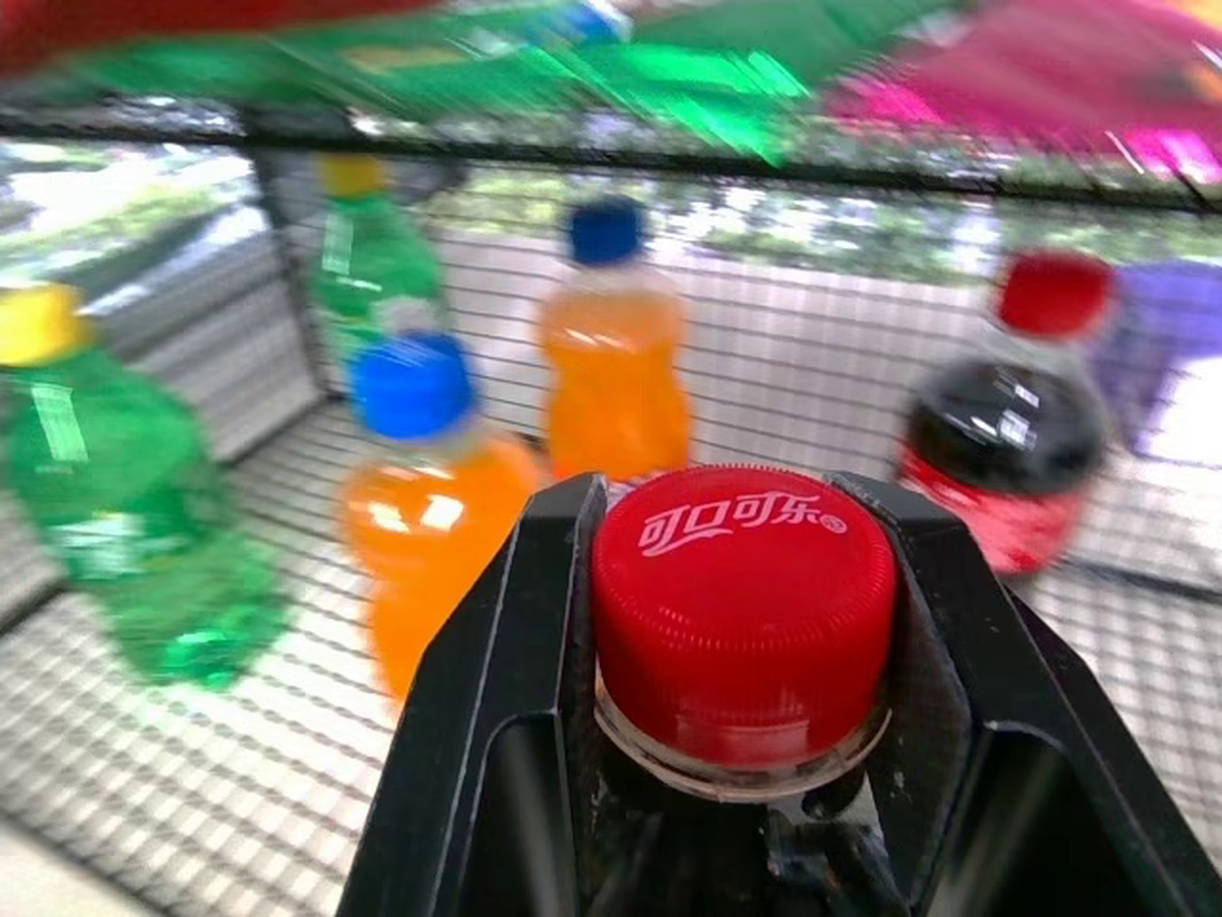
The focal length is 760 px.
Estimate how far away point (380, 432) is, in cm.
18.6
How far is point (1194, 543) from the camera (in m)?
0.336
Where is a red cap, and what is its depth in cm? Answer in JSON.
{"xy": [743, 583], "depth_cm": 7.1}
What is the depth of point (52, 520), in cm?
24.3
